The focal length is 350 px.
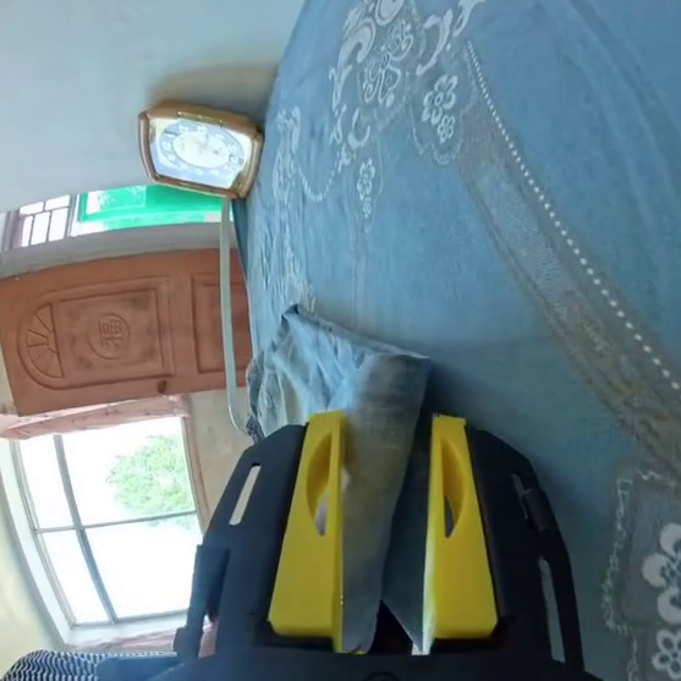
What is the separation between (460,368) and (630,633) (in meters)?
0.17

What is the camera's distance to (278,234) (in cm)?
78.9

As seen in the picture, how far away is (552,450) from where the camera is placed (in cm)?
13.1

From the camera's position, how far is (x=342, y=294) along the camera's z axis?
0.41m

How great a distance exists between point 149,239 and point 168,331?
693mm

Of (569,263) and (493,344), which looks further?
(493,344)

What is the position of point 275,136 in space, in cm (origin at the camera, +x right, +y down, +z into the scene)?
(-16.9, -52.1, 81.0)

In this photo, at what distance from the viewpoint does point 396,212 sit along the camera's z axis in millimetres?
278

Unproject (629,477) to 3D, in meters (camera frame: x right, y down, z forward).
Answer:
(0.109, 0.046, 0.093)

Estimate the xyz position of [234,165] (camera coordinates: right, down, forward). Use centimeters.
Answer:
(-37.2, -62.0, 113.0)

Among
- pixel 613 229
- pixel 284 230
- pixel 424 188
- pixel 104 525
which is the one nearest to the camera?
pixel 613 229

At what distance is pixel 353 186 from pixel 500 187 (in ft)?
0.74

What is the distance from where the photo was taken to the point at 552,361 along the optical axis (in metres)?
0.14

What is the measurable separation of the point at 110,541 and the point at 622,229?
14.938 ft

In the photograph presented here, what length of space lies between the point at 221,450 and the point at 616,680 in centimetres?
366.1

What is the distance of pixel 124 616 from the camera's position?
287.8 cm

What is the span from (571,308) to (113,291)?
2696mm

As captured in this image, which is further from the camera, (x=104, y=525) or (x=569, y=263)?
(x=104, y=525)

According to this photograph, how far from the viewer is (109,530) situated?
9.826ft

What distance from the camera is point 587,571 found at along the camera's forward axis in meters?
0.10

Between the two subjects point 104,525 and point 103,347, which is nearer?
point 103,347

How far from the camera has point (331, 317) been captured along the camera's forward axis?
1.453ft

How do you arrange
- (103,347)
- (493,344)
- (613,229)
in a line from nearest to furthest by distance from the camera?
(613,229) → (493,344) → (103,347)
